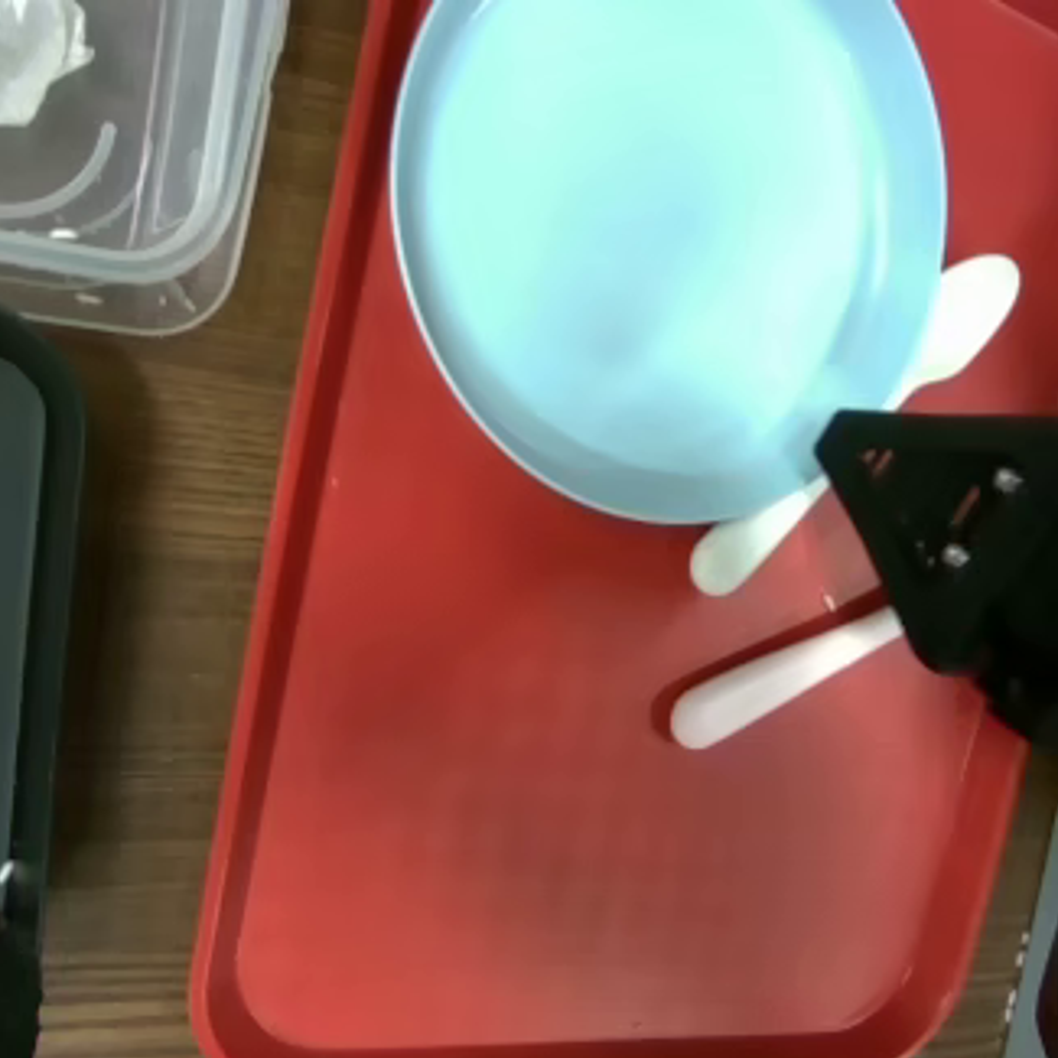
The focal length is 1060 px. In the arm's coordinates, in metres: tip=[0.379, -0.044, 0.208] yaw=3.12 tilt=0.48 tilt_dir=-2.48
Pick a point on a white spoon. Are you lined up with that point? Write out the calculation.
White spoon: pixel (981, 288)
Where the gripper would land: (241, 594)
Error right in the image ≈ 0.244 m
Error up in the image ≈ 0.095 m
Image right, in the arm's axes = (cos(yaw), sin(yaw)) = (cos(3.12), sin(3.12)) = (-1.000, 0.022)
Image up, in the arm's axes = (-sin(yaw), cos(yaw)) = (-0.022, -1.000)
Move = error right · image right + error up · image up = 0.244 · (-1.000, 0.022) + 0.095 · (-0.022, -1.000) = (-0.246, -0.090) m
Target = tip + move = (0.379, -0.044) + (-0.246, -0.090) = (0.133, -0.134) m
Distance to move = √((-0.246)² + (-0.090)²) = 0.262 m
Lined up (within 0.02 m)? 0.262 ≥ 0.02, so no
